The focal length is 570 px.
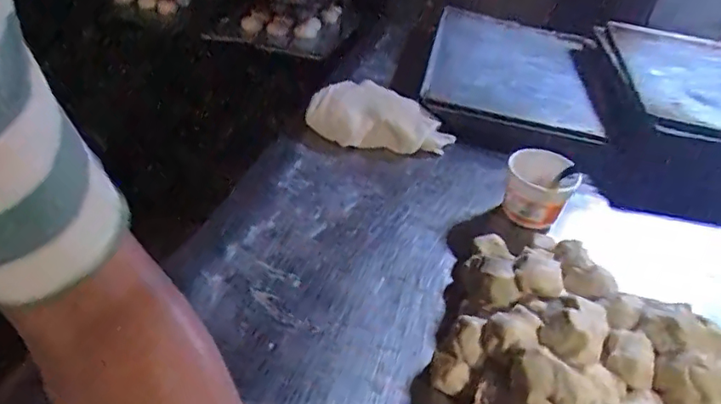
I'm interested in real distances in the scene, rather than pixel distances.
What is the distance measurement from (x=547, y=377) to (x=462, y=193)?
14.20 inches

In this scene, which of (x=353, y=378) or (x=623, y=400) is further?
(x=353, y=378)

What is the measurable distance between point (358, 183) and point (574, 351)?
403 millimetres

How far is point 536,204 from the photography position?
28.51 inches

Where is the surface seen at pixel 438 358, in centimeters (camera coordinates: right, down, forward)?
(7.4, 15.0, 54.2)

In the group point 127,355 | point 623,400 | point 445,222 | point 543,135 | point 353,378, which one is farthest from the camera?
point 543,135

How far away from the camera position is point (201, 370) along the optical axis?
0.325 meters

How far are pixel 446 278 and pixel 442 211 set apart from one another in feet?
0.415

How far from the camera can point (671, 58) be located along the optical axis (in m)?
1.066

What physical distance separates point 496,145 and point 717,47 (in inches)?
17.71

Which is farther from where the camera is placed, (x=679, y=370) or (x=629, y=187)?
(x=629, y=187)

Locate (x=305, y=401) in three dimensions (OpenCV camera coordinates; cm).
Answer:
(-5.0, 18.1, 51.4)

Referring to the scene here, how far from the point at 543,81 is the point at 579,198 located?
0.427m

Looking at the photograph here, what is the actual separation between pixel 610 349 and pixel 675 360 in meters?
0.054

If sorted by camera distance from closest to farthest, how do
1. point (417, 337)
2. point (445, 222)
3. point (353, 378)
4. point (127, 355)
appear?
1. point (127, 355)
2. point (353, 378)
3. point (417, 337)
4. point (445, 222)

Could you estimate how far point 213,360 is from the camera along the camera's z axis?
1.086 feet

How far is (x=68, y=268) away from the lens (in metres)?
0.299

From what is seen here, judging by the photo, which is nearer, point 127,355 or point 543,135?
point 127,355

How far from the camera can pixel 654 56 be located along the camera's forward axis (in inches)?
43.78

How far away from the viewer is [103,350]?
0.316 metres

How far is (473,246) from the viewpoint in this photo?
2.271ft

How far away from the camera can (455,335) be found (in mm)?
548

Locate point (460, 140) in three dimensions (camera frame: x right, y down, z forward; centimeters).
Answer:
(15.5, -9.6, 88.2)
